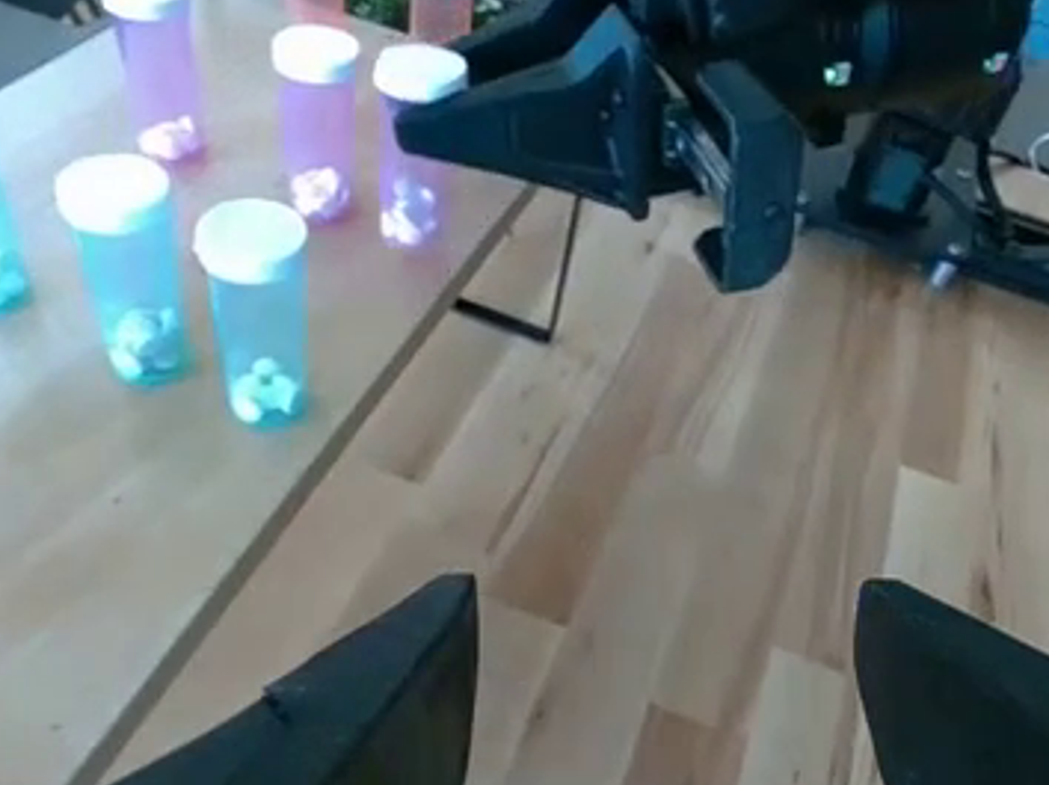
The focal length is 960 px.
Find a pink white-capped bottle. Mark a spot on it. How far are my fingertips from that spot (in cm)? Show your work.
Where the fingertips would meet: pixel (687, 626), depth ≈ 11.0 cm
Pink white-capped bottle: pixel (312, 48), depth ≈ 30.6 cm
Ahead = object depth - fingertip depth = 30.6 - 11.0 = 19.6 cm
Right of the fingertips ≈ -10.2 cm
Down from the fingertips ≈ -15.0 cm
Straight-line distance = √(ahead² + right² + down²) = √(19.6² + (-10.2)² + (-15.0)²) = 26.7 cm
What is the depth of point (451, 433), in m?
0.488
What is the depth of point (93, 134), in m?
0.356
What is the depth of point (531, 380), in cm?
52.2
